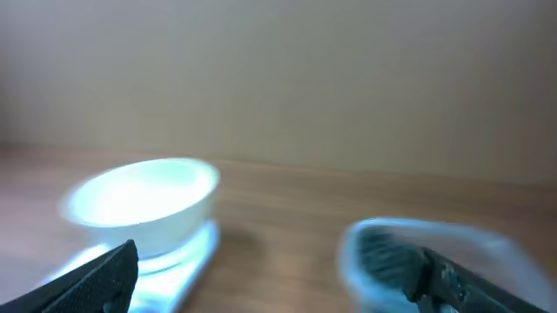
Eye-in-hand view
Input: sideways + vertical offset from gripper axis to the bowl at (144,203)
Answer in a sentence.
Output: Move the gripper 19.5 centimeters to the left and 16.4 centimeters down.
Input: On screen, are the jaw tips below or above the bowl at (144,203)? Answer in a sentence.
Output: In the photo, the jaw tips are below the bowl at (144,203).
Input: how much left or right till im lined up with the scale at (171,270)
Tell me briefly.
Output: Should be 12.1 centimeters to the left.
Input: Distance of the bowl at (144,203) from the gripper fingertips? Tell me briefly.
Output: It measures 37.3 centimeters.
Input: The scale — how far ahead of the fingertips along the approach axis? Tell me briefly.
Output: Approx. 16.6 centimeters.
